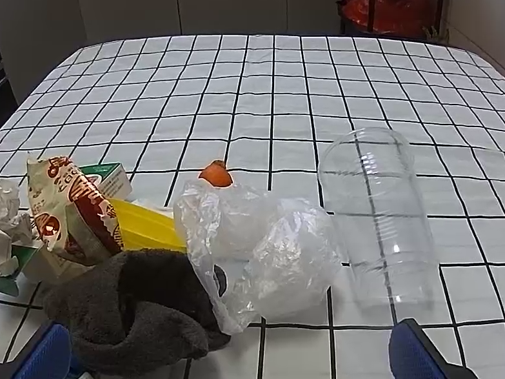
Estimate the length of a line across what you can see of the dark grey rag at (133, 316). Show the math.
Real span ~ 5.4 cm
Opposite edges: (105, 261), (159, 366)
Span in the image = sqrt((159 - 105)**2 + (366 - 261)**2) = 118 px
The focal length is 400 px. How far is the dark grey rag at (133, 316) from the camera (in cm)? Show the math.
Distance = focal length * real span / span in the image = 400 * 5.4 / 118 = 18.3 cm
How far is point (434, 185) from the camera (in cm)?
29.5
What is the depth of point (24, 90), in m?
0.921
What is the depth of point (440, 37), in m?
0.799
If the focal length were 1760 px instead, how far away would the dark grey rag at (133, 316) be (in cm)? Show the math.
Distance = focal length * real span / span in the image = 1760 * 5.4 / 118 = 80.5 cm
